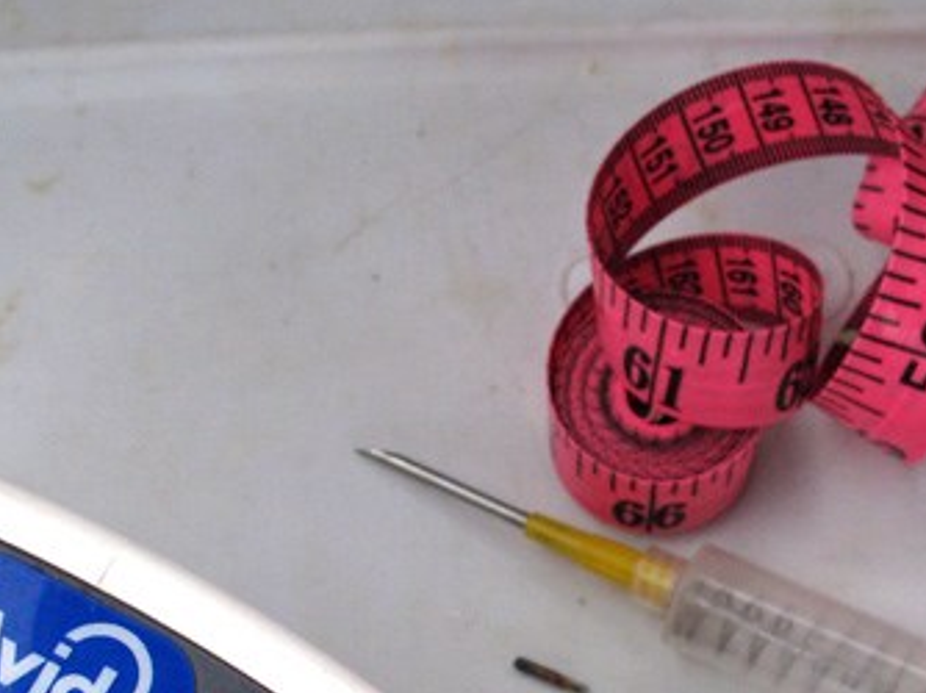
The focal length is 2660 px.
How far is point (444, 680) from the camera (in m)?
0.401
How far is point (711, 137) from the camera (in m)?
0.404
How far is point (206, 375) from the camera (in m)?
0.422
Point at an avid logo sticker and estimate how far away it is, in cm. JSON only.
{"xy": [56, 658], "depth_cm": 32.4}
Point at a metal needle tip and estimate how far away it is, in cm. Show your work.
Pixel: (447, 483)
Edge pixels: (356, 450), (525, 519)
Span in the image = sqrt((525 - 356)^2 + (519 - 450)^2) = 183 px
Real span ≈ 2.8 cm
Distance = focal length * real span / span in the image = 2660 * 2.8 / 183 = 40.7 cm
